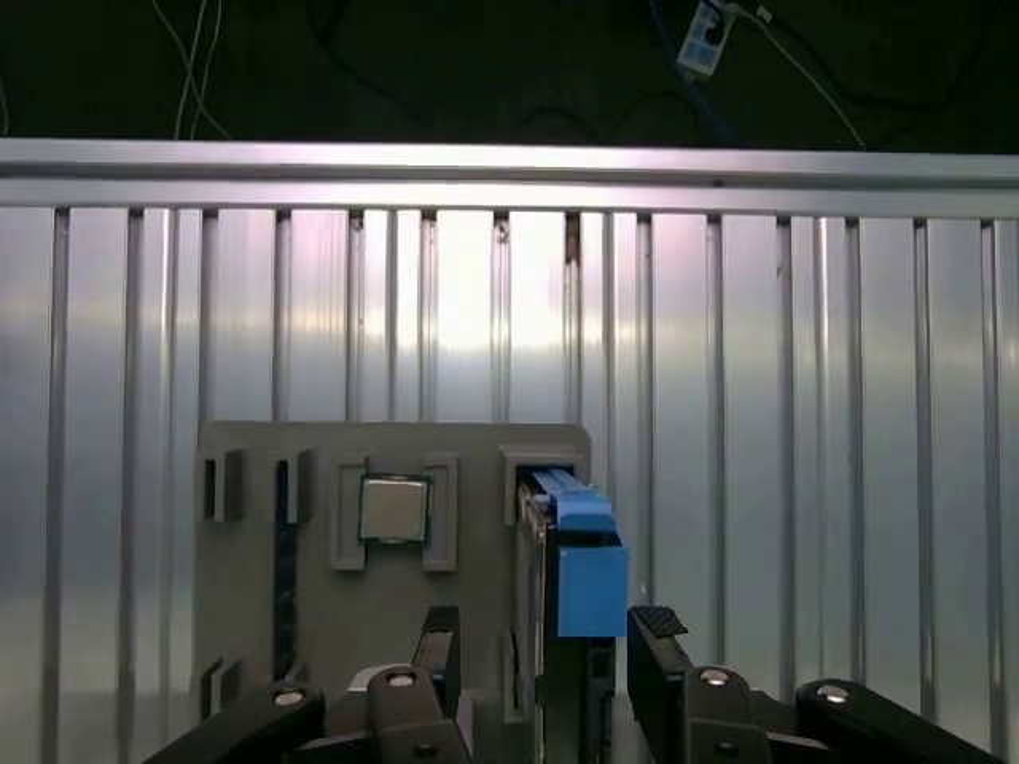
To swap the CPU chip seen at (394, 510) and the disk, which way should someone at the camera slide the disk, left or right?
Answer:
Left
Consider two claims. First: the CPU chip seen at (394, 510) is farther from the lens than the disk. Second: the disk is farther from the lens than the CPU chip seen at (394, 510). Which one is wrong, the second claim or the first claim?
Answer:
The second claim
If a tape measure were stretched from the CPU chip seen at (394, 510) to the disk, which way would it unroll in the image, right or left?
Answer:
Right
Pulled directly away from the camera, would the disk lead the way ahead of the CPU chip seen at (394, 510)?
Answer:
No
